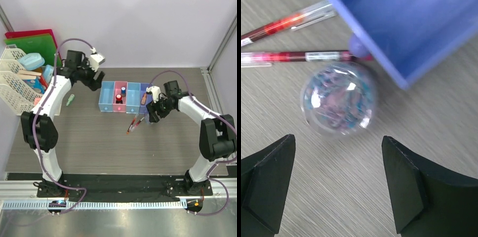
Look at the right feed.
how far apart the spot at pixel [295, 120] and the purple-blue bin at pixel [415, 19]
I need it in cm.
Roughly 14.7 centimeters
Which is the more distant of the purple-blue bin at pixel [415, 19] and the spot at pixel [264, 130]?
The spot at pixel [264, 130]
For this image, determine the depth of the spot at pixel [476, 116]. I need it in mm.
Roughly 200 millimeters
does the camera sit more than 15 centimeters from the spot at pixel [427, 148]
Yes
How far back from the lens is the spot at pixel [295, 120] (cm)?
Roughly 21.5 centimeters
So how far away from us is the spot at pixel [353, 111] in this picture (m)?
Roughly 0.157 meters
